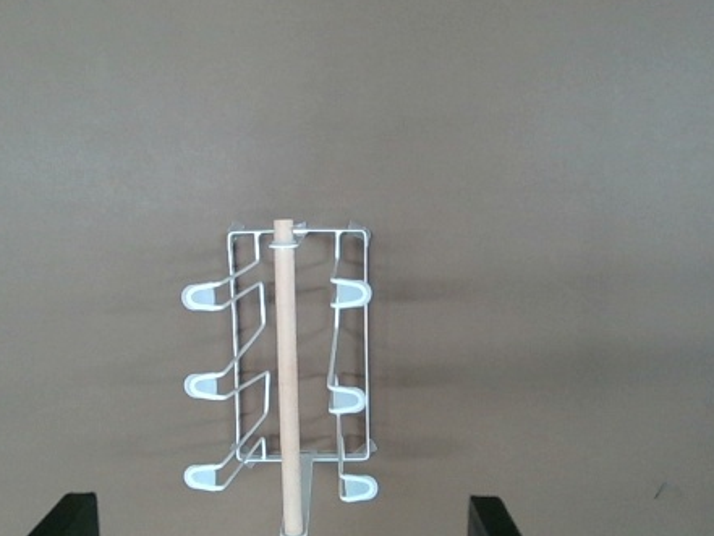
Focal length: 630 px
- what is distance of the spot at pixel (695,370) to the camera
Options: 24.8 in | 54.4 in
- 24.8 in
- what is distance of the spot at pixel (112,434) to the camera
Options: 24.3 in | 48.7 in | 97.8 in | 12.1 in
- 24.3 in
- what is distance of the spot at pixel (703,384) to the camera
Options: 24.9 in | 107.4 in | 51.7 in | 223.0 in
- 24.9 in
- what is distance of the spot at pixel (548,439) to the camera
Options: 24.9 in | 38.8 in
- 24.9 in
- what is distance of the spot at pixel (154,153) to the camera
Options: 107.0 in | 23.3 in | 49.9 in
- 23.3 in
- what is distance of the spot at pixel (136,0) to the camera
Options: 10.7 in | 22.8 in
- 22.8 in
